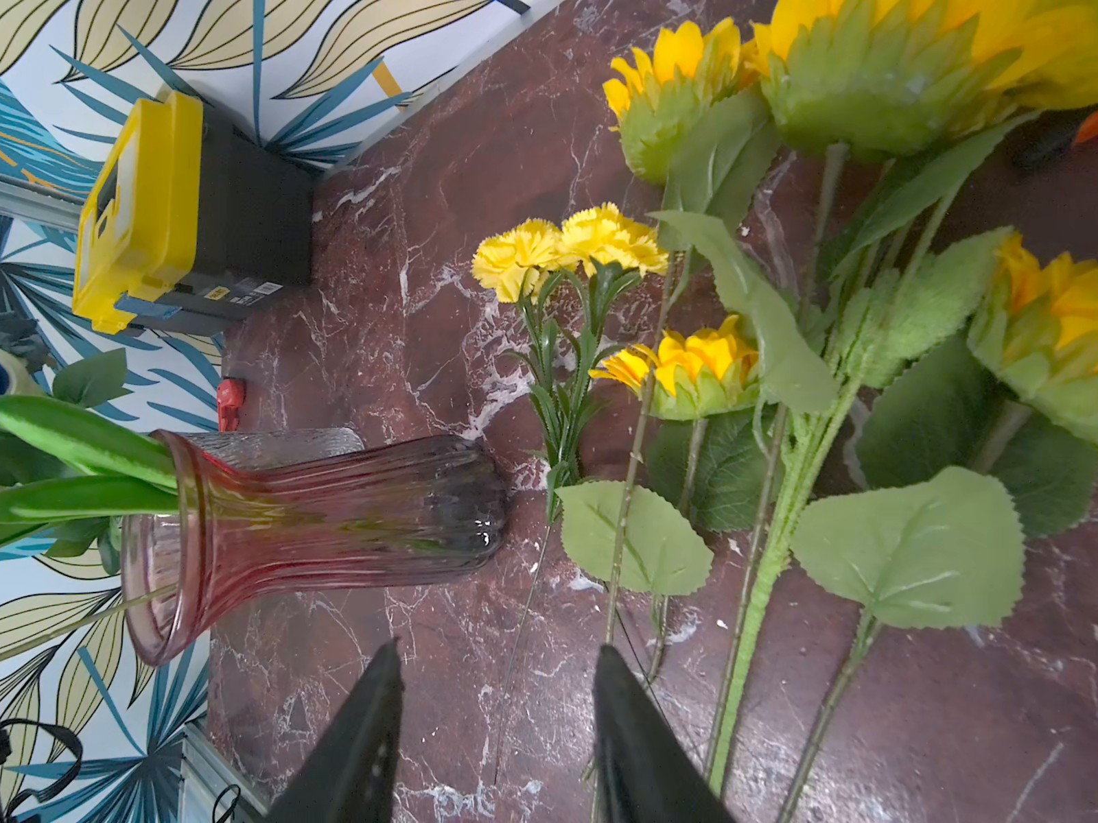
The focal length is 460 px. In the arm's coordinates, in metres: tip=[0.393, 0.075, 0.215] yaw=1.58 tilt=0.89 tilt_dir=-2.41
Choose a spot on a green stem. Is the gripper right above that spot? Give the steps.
Green stem: pixel (867, 629)
Where the gripper would land: (733, 554)
Gap right in the image ~ 0.055 m
Gap up in the image ~ -0.024 m
Image right, in the arm's axes = (cos(yaw), sin(yaw)) = (cos(1.58), sin(1.58)) = (-0.009, 1.000)
Image up, in the arm's axes = (-sin(yaw), cos(yaw)) = (-1.000, -0.009)
Move = gap right * image right + gap up * image up = 0.055 * (-0.009, 1.000) + (-0.024) * (-1.000, -0.009) = (0.024, 0.055) m
New position = tip + move = (0.393, 0.075) + (0.024, 0.055) = (0.417, 0.130) m
Distance to move = sqrt(0.024**2 + 0.055**2) = 0.060 m
Lined up (within 0.02 m)? 0.060 >= 0.02, so no
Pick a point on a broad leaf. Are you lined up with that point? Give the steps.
Broad leaf: pixel (794, 372)
Where the gripper would land: (733, 554)
Gap right in the image ~ 0.042 m
Gap up in the image ~ 0.078 m
Image right, in the arm's axes = (cos(yaw), sin(yaw)) = (cos(1.58), sin(1.58)) = (-0.009, 1.000)
Image up, in the arm's axes = (-sin(yaw), cos(yaw)) = (-1.000, -0.009)
Move = gap right * image right + gap up * image up = 0.042 * (-0.009, 1.000) + 0.078 * (-1.000, -0.009) = (-0.078, 0.041) m
New position = tip + move = (0.393, 0.075) + (-0.078, 0.041) = (0.315, 0.116) m
Distance to move = sqrt((-0.078)**2 + 0.041**2) = 0.088 m
Lined up (within 0.02 m)? 0.088 >= 0.02, so no
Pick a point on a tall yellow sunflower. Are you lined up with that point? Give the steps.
Tall yellow sunflower: pixel (881, 75)
Where the gripper would land: (733, 554)
Gap right in the image ~ 0.078 m
Gap up in the image ~ 0.170 m
Image right, in the arm's axes = (cos(yaw), sin(yaw)) = (cos(1.58), sin(1.58)) = (-0.009, 1.000)
Image up, in the arm's axes = (-sin(yaw), cos(yaw)) = (-1.000, -0.009)
Move = gap right * image right + gap up * image up = 0.078 * (-0.009, 1.000) + 0.170 * (-1.000, -0.009) = (-0.171, 0.076) m
New position = tip + move = (0.393, 0.075) + (-0.171, 0.076) = (0.222, 0.151) m
Distance to move = sqrt((-0.171)**2 + 0.076**2) = 0.187 m
Lined up (within 0.02 m)? 0.187 >= 0.02, so no
